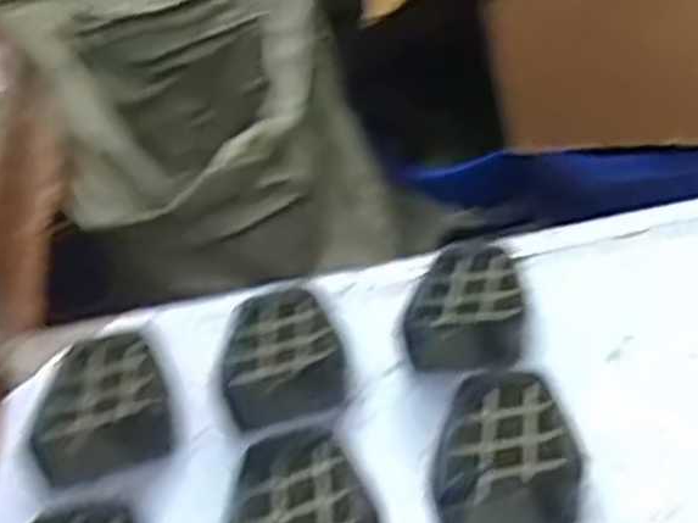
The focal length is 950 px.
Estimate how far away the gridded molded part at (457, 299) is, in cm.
64.7
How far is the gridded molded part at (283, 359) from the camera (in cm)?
62.5
